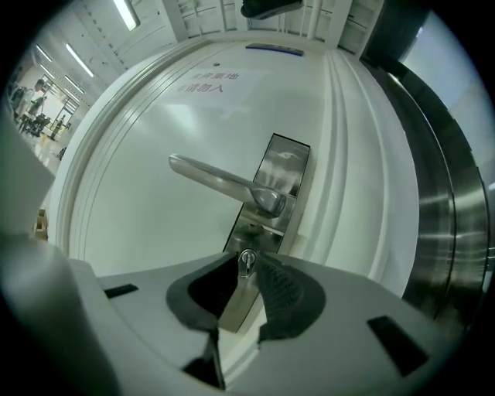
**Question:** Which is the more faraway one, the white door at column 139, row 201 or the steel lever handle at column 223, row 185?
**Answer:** The white door.

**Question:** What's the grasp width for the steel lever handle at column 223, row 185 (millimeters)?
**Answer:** 20 millimeters.

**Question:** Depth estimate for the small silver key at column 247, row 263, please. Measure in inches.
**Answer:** 5.7 inches.

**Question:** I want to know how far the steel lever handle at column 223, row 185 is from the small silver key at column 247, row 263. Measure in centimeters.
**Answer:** 10.9 centimeters.

